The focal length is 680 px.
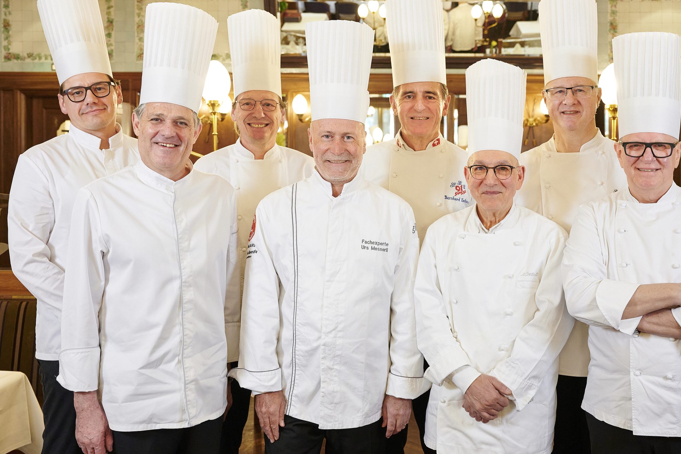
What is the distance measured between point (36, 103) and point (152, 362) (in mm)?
6848

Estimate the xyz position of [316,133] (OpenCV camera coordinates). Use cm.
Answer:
(-7, -28, 205)

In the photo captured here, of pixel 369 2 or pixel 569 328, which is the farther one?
pixel 369 2

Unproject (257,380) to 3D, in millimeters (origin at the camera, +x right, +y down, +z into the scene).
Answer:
(-234, 435, 1940)

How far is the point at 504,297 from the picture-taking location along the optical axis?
1955 mm

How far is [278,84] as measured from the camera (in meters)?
2.78

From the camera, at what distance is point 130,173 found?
192 cm

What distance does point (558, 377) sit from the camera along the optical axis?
2.20 m

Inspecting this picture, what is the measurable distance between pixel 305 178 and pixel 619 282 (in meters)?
1.12

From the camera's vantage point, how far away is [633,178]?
1873 mm

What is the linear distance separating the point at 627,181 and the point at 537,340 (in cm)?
64

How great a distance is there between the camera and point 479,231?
202cm

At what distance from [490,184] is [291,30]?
582 centimetres

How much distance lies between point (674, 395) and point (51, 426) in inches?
70.1

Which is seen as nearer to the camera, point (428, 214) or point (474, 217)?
point (474, 217)

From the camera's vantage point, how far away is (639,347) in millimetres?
1780

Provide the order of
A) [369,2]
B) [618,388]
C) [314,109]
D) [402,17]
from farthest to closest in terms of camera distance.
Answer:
[369,2]
[402,17]
[314,109]
[618,388]

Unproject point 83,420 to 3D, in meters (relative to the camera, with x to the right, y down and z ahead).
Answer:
(-0.68, 0.51, 1.84)

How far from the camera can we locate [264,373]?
1944 millimetres

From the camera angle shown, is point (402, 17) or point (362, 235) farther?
point (402, 17)

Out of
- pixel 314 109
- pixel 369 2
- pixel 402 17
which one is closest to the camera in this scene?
pixel 314 109

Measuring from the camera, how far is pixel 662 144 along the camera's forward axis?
185 centimetres

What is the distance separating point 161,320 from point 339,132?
0.74 m
